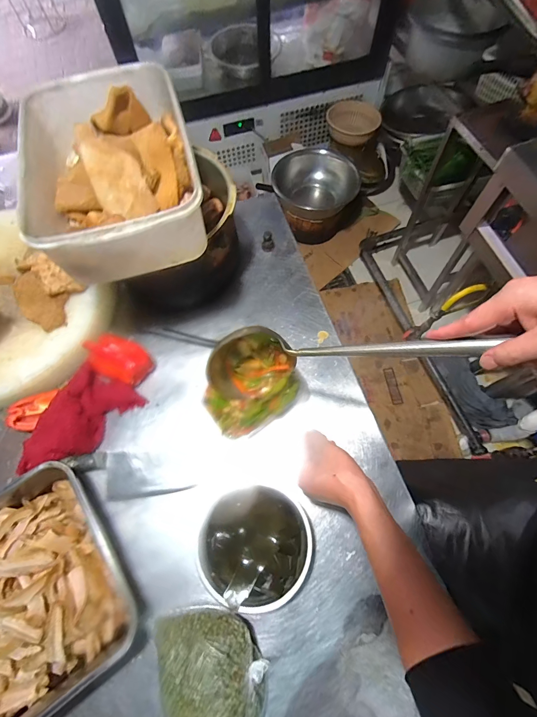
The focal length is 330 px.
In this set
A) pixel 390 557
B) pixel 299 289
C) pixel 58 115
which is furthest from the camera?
pixel 299 289

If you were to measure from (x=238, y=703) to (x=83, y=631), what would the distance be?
21.1 cm

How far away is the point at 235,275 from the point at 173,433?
329 millimetres

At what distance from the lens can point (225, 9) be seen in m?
0.991

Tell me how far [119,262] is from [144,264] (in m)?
0.033

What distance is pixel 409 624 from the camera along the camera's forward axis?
27.7cm

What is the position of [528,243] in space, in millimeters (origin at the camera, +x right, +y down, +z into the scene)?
(649, -286, 815)

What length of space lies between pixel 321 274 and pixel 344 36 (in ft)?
2.860

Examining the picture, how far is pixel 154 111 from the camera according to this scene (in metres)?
0.509

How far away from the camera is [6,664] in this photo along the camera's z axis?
383 millimetres

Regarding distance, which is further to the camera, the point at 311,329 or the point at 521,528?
the point at 311,329

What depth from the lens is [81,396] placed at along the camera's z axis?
1.742ft

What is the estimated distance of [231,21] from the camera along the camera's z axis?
1066 millimetres

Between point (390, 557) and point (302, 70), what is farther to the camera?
point (302, 70)

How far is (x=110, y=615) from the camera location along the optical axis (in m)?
0.435

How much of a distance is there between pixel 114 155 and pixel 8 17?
63.98 inches

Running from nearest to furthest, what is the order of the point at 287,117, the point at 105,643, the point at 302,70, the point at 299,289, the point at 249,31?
the point at 105,643
the point at 299,289
the point at 249,31
the point at 302,70
the point at 287,117

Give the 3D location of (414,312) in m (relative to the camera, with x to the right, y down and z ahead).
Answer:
(0.667, -0.211, 1.495)

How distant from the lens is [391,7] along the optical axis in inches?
43.82

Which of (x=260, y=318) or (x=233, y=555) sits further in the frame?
(x=260, y=318)

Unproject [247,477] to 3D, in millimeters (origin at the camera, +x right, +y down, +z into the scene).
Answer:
(-37, 203, 557)

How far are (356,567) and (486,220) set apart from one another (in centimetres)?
92.4

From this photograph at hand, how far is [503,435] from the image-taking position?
1137mm
